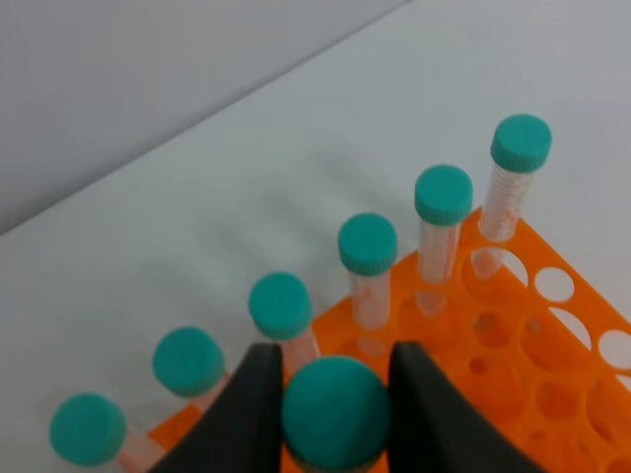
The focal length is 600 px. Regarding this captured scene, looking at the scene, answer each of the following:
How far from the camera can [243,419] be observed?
0.298ft

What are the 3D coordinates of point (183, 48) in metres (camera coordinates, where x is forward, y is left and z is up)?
(0.359, 0.082, 0.114)

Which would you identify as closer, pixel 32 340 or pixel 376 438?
pixel 376 438

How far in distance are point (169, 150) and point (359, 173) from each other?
12.5 centimetres

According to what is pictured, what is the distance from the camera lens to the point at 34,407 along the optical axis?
294mm

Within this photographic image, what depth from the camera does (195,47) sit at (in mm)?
364

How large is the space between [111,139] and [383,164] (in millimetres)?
169

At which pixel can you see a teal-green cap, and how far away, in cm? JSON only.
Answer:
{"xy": [334, 413], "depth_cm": 10.7}

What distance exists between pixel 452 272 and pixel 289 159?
6.24 inches

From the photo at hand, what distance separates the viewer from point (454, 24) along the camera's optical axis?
1.401ft

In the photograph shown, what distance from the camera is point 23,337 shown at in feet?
1.04

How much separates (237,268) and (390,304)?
0.389 feet

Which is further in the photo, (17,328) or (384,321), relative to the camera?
(17,328)

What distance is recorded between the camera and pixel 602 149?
365 mm

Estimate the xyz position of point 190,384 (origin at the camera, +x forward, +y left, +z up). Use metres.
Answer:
(0.180, 0.039, -0.043)

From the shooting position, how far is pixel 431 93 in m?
0.40

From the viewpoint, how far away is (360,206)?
0.35 meters

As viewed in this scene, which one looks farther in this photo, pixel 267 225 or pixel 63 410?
pixel 267 225
